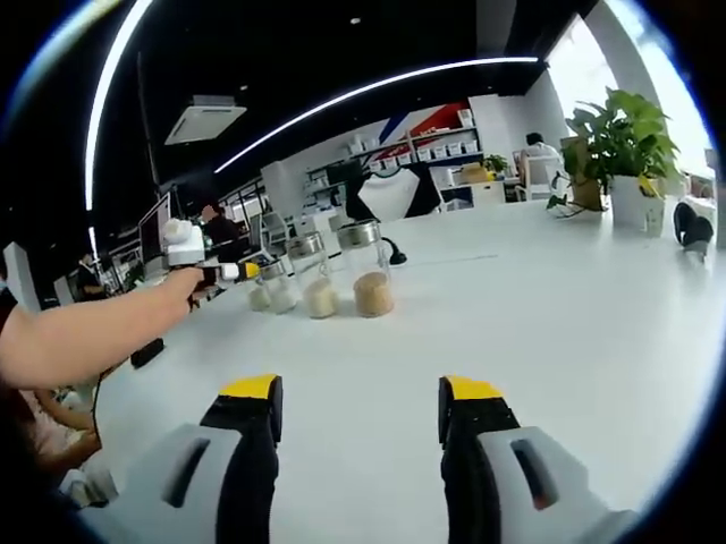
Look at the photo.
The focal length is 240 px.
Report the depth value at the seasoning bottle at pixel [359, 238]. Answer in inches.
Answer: The seasoning bottle at pixel [359, 238] sits about 11.5 in away.
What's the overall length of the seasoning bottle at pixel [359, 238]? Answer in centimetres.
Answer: Probably 12.6 cm.
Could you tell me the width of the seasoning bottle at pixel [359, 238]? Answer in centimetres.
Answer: About 5.2 cm across.
